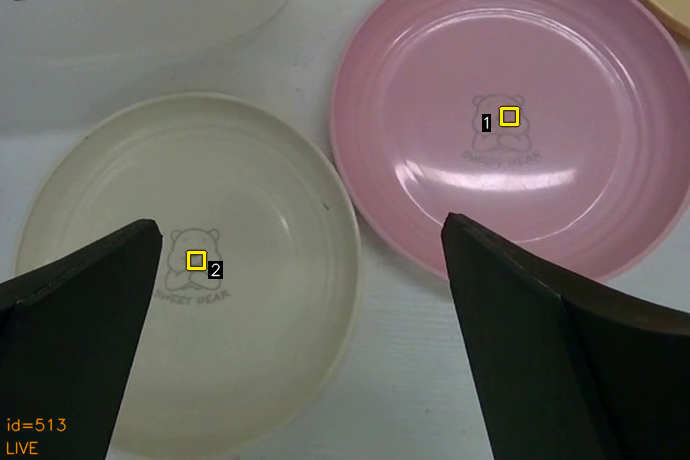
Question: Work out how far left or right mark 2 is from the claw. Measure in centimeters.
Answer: 6.6 centimeters left

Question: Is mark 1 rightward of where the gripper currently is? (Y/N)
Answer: Y

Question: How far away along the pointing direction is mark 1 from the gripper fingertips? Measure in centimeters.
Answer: 12.9 centimeters

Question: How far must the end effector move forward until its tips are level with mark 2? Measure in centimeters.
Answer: 6.4 centimeters

